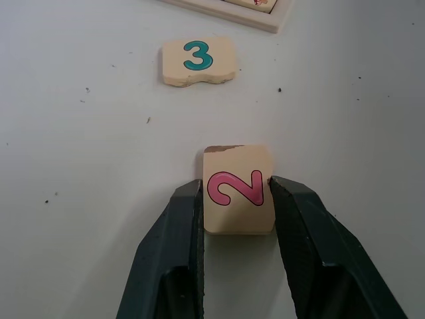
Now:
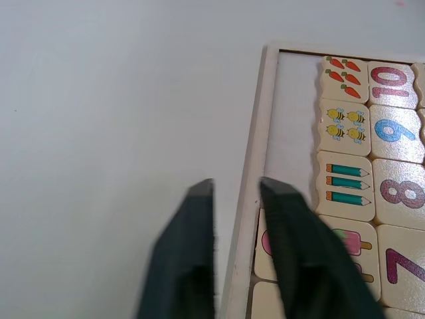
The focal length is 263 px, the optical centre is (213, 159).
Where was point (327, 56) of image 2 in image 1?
out of view
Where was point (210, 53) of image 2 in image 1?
out of view
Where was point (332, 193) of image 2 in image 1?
out of view
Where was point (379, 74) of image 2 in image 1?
out of view
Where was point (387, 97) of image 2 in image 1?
out of view
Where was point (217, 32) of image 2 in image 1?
out of view
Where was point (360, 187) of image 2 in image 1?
out of view
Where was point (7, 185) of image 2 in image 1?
out of view
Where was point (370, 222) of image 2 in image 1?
out of view
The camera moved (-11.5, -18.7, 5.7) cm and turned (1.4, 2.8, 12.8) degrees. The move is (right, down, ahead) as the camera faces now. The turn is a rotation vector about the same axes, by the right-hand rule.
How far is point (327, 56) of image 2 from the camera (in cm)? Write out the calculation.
Same point in image 1: out of view, so can't triangulate
Depth ≈ 17.8 cm
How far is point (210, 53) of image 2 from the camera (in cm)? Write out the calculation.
Same point in image 1: out of view, so can't triangulate
Depth ≈ 19.0 cm
